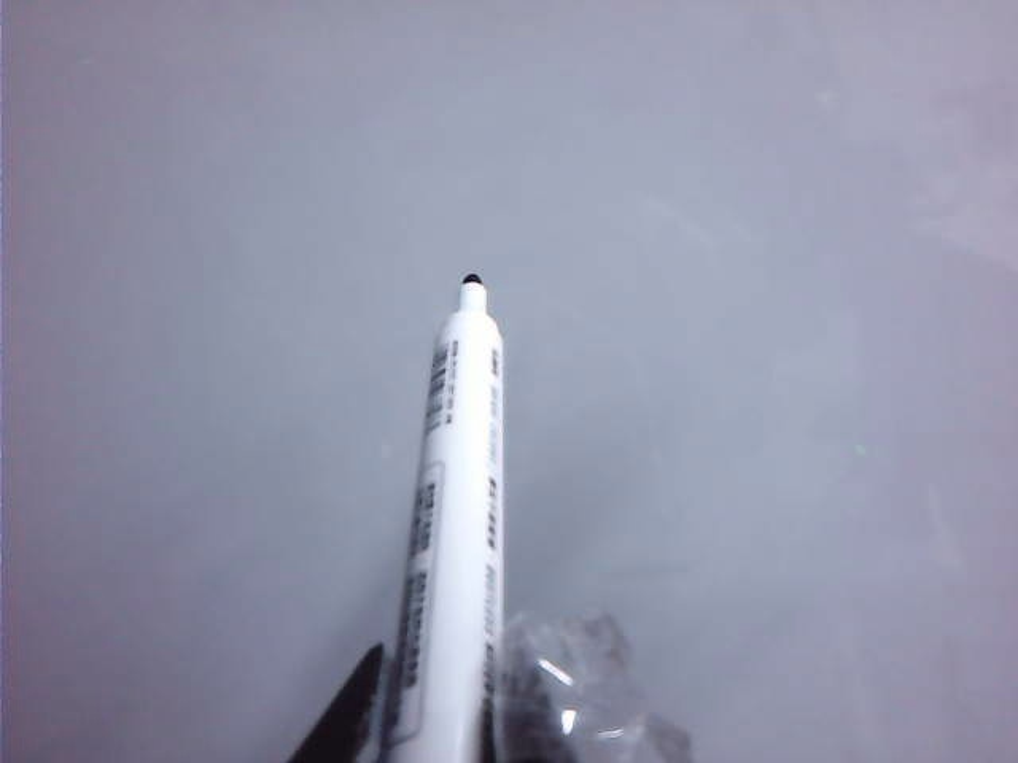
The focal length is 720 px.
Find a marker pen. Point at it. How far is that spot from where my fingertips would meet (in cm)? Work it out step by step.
Where the fingertips would meet: pixel (450, 660), depth ≈ 9.6 cm
Marker pen: pixel (450, 525), depth ≈ 10.2 cm
Ahead = object depth − fingertip depth = 10.2 − 9.6 = 0.6 cm
Right of the fingertips ≈ -0.1 cm
Down from the fingertips ≈ -1.7 cm
Distance = √(ahead² + right² + down²) = √(0.6² + (-0.1)² + (-1.7)²) = 1.8 cm
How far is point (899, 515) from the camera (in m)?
0.261
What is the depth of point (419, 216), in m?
0.294
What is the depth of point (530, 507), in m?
0.302
